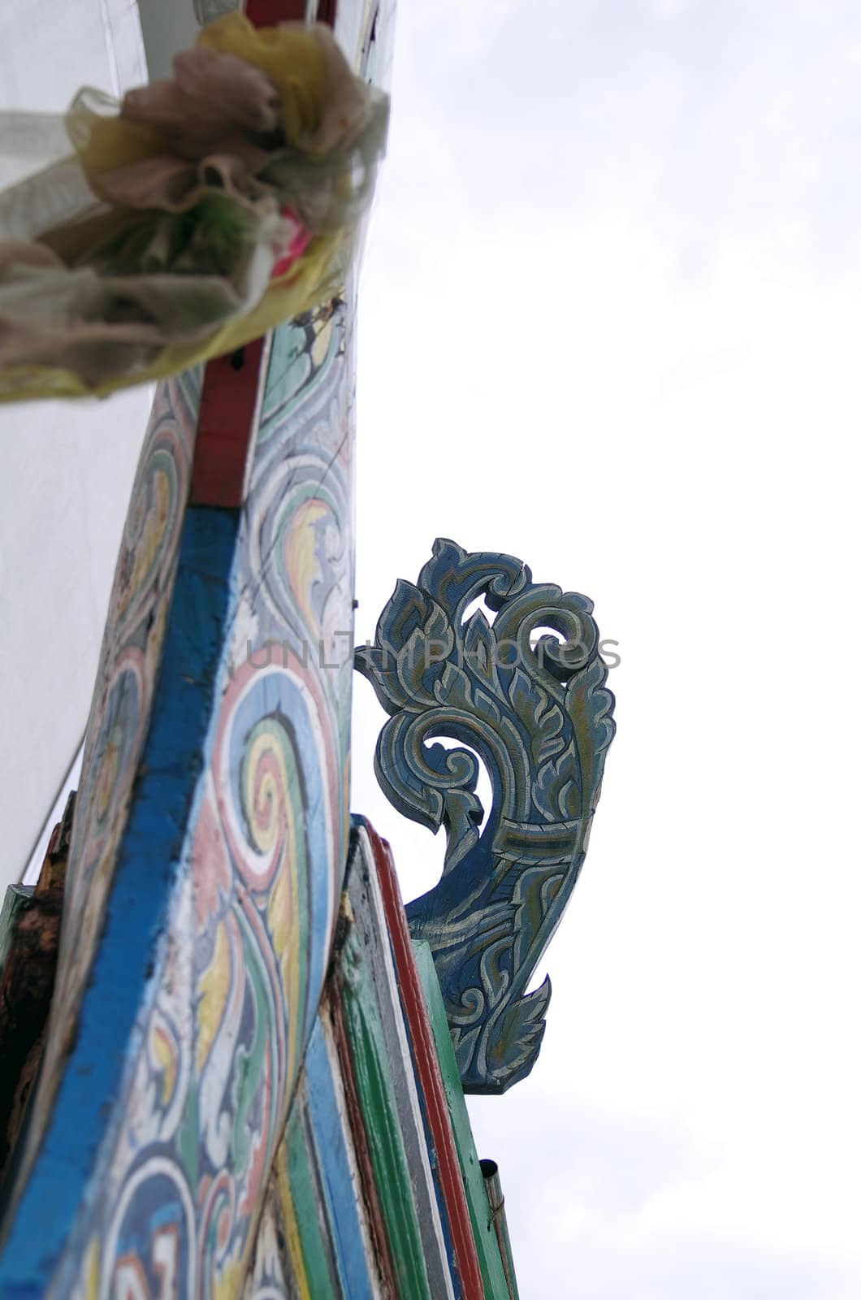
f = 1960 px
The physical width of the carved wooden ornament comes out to 1.0 ft.
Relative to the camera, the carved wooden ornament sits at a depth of 8.6 ft.
